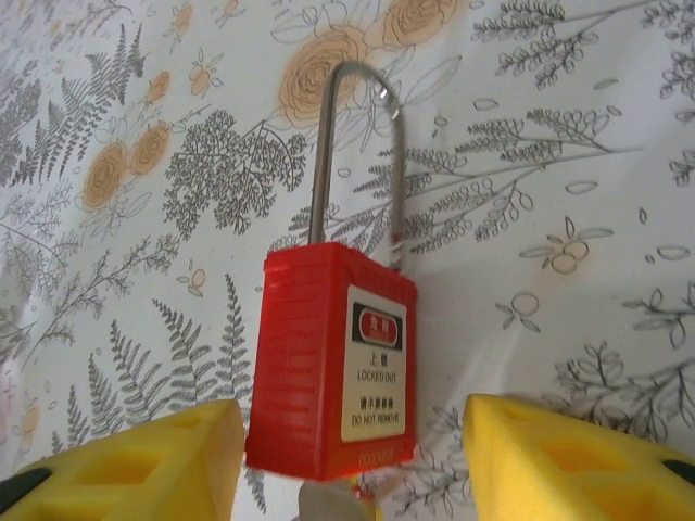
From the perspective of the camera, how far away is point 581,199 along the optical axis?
9.9 centimetres

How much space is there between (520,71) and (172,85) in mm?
179

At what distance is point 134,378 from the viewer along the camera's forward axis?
6.70 inches

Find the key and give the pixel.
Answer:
[326,508]

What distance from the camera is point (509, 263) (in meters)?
0.104

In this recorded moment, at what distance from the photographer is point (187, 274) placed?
0.557ft

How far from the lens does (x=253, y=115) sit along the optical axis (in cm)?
17.5

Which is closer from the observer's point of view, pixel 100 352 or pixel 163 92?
pixel 100 352

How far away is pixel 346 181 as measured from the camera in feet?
0.454

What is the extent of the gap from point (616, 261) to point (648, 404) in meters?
0.030

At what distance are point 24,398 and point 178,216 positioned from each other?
13.1 cm

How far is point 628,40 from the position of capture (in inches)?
4.06

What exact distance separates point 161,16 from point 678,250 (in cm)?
28.4

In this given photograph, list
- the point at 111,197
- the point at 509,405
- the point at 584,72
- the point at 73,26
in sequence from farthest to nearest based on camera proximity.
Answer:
the point at 73,26 → the point at 111,197 → the point at 584,72 → the point at 509,405

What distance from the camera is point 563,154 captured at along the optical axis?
104 mm

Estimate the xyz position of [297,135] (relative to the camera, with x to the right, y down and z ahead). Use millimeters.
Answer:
(-20, -46, 158)

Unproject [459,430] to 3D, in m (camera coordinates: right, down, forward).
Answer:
(0.026, 0.040, 0.099)

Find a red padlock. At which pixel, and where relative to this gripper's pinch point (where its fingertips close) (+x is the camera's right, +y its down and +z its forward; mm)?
(331, 369), offset (-5, -15, -14)

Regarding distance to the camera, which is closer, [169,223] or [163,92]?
[169,223]
